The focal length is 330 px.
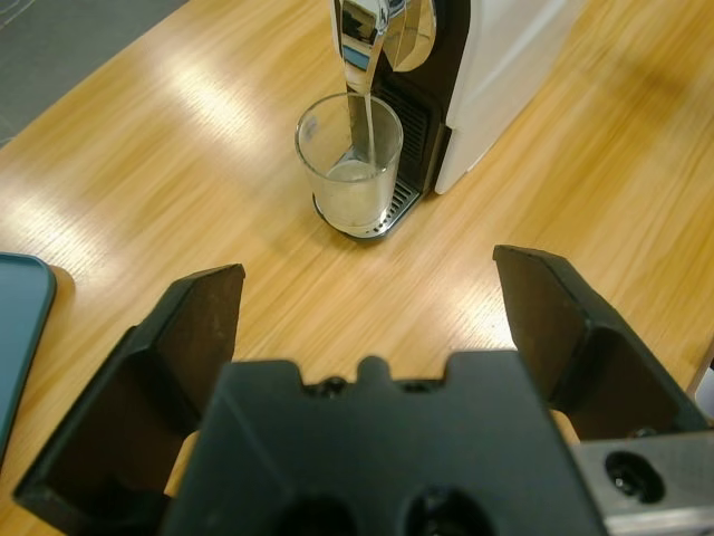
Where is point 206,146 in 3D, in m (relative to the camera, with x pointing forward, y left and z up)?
(0.351, 0.167, 0.151)

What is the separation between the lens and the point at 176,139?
35.5cm

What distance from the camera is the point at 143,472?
7.4 centimetres

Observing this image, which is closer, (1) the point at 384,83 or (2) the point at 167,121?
(1) the point at 384,83

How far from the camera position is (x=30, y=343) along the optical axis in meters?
0.287

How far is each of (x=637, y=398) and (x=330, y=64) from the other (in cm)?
43.3

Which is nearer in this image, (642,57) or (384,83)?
(384,83)

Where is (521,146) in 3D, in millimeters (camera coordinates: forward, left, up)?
(344, -163, 148)

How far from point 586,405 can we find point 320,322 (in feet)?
0.765

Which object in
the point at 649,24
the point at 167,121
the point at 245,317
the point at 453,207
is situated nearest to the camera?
the point at 245,317

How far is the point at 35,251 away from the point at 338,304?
306 millimetres

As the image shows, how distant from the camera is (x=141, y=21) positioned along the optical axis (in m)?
1.456

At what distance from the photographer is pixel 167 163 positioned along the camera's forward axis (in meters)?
0.346

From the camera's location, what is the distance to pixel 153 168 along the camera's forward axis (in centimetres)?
34.5

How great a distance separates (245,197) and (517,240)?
0.883ft

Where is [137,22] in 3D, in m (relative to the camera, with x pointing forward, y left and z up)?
(1.456, 1.024, 1.205)

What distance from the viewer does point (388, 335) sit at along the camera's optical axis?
292mm

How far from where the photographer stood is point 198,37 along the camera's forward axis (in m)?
0.396

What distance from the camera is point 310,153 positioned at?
245mm

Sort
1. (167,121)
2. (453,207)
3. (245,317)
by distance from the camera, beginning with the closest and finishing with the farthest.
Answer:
(245,317)
(453,207)
(167,121)

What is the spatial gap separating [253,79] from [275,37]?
0.068 meters

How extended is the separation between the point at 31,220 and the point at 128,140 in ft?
0.417

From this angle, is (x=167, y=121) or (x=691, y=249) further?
(x=167, y=121)
